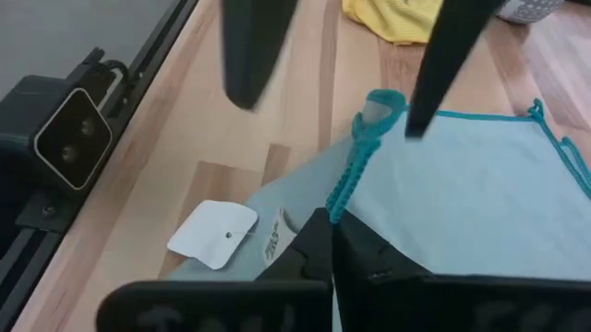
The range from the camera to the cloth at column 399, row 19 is 0.31 m.
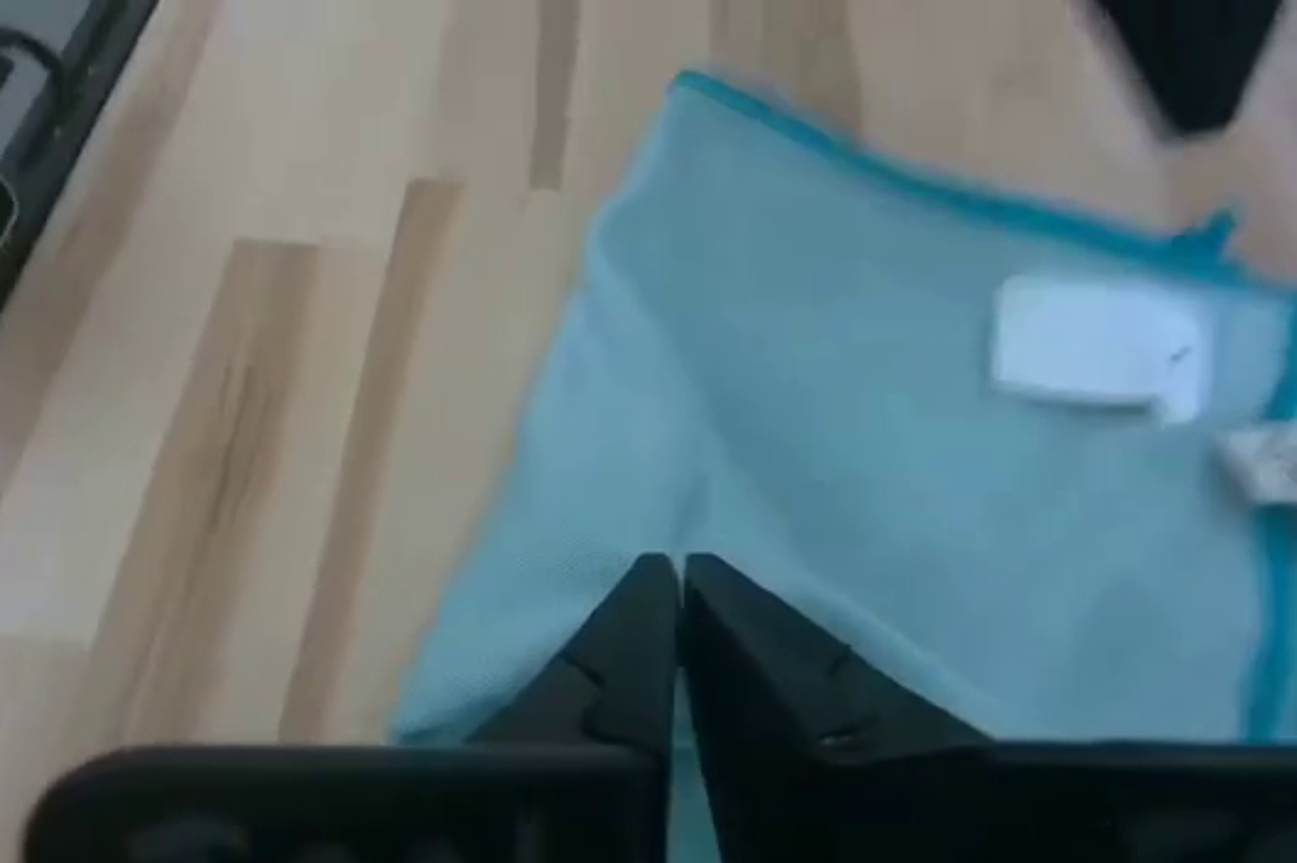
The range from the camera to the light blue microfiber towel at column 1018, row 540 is 0.18 m.
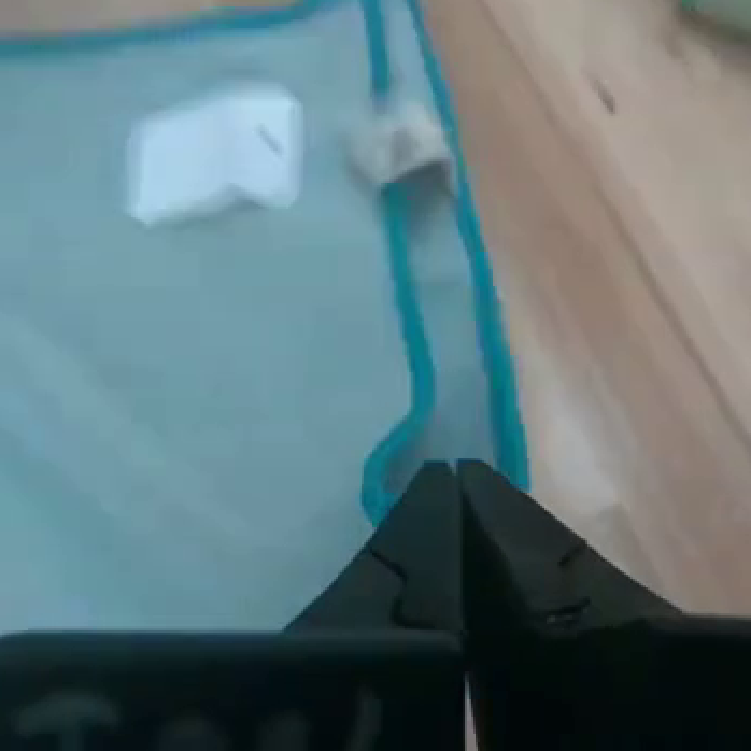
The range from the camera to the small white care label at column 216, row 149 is 0.20 m.
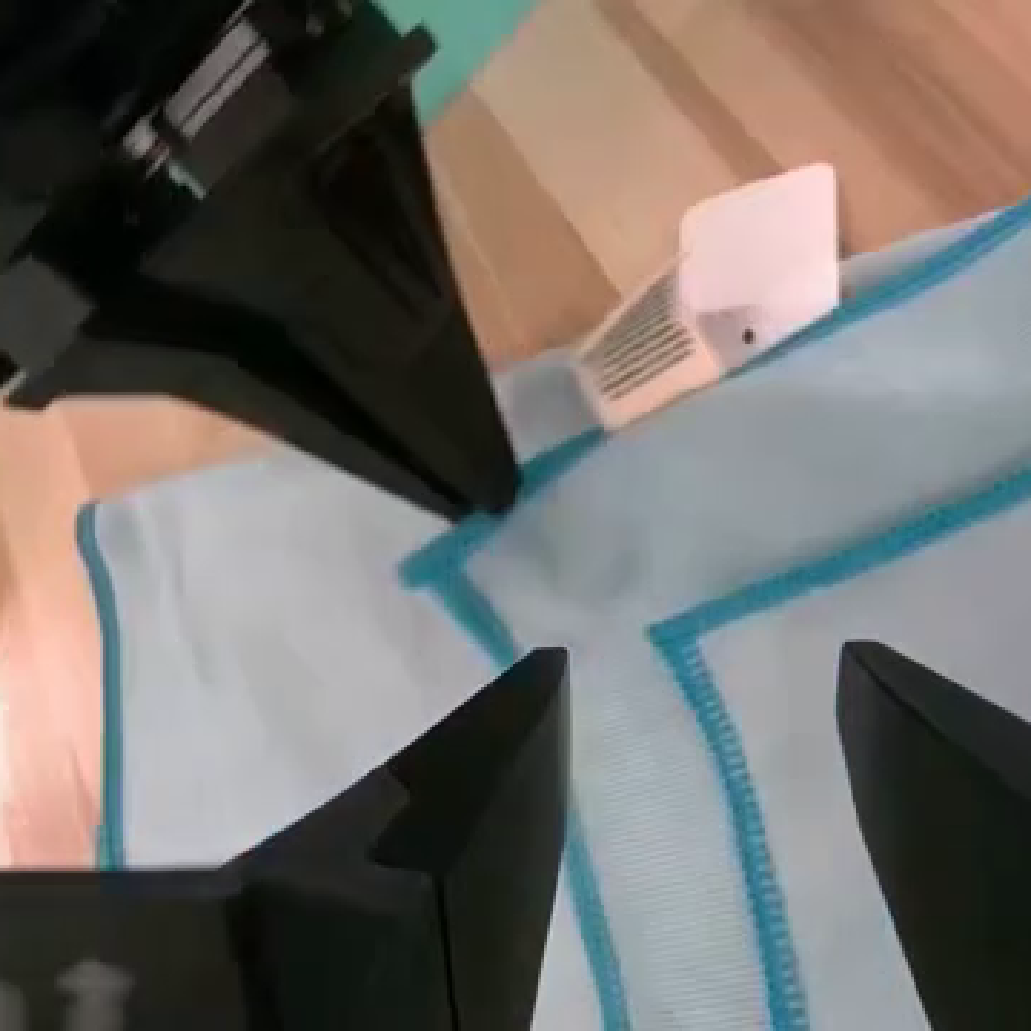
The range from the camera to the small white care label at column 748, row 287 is 0.20 m.
